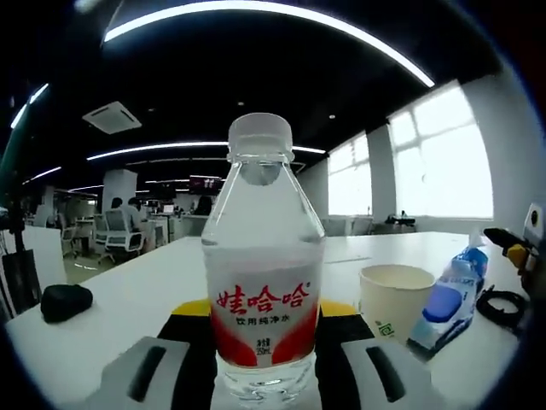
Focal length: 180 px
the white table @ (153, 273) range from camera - 0.33m
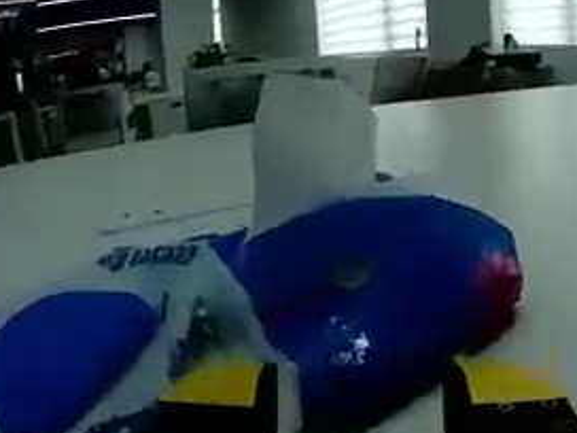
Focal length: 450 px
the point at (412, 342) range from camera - 0.17m
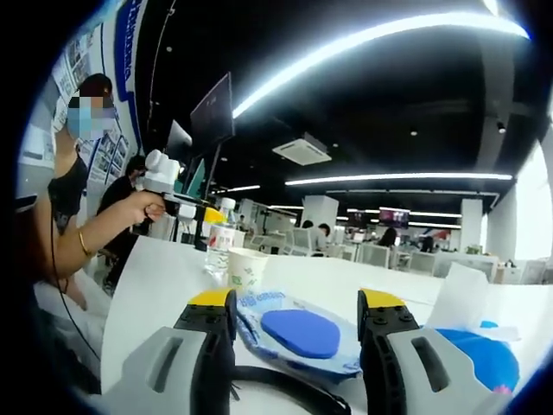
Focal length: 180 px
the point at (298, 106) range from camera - 2.65m
